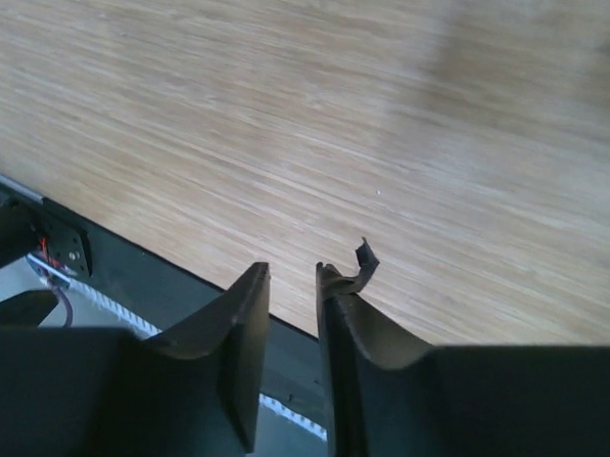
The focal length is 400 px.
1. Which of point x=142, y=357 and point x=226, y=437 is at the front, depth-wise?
point x=142, y=357
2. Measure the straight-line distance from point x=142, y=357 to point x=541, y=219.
approximately 0.214 m
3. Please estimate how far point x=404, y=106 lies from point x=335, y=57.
approximately 0.045 m
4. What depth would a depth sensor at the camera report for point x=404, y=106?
approximately 0.209 m
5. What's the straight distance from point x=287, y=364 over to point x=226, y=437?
approximately 0.302 m
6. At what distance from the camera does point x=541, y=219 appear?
approximately 0.204 m
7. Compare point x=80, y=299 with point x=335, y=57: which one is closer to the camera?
point x=335, y=57
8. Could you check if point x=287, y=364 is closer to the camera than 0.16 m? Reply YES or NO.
NO
